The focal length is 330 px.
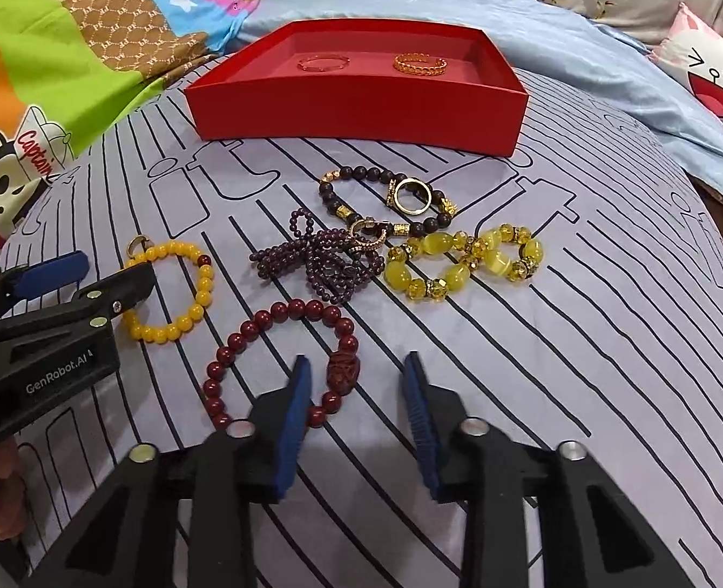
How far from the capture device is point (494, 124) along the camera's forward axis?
0.594 feet

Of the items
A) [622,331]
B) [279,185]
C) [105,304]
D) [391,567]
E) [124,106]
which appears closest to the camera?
[391,567]

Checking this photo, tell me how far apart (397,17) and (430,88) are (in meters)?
0.369

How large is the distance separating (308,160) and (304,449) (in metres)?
0.171

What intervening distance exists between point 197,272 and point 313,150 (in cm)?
11.3

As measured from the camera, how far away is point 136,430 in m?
0.111

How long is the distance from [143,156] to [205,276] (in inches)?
6.96

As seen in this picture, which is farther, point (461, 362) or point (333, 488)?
point (461, 362)

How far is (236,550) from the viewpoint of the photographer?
43mm

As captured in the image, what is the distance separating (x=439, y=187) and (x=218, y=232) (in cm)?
12.8

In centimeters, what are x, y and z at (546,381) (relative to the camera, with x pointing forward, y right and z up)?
(12.1, 7.7, -3.7)

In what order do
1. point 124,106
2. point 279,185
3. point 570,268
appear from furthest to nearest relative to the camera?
point 124,106 > point 279,185 > point 570,268

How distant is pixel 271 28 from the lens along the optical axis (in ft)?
1.394

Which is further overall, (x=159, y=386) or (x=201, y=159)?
(x=201, y=159)

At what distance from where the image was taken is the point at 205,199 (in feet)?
0.616

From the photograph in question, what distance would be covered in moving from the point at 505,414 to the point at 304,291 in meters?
0.100

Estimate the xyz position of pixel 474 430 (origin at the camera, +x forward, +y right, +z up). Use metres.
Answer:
(0.074, 0.028, -0.034)

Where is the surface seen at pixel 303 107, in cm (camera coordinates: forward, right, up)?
(19.6, -3.8, 12.4)

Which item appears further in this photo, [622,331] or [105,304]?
[622,331]

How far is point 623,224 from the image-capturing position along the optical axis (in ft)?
0.554

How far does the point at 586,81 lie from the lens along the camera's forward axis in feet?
1.152

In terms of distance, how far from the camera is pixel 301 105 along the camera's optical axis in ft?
0.638

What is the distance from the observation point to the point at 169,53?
33.6cm
